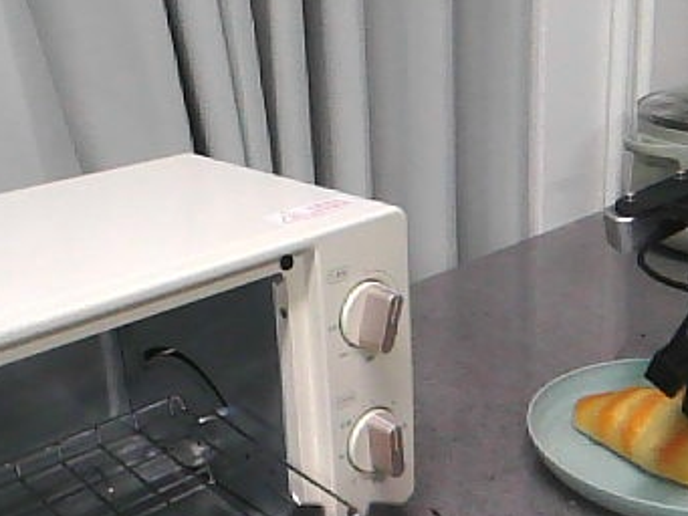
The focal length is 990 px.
Tell me the distance from the viewpoint to the oven at (3, 275). (Unit: m) No need to be exact.
0.44 metres
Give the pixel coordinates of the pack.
no pack in this image
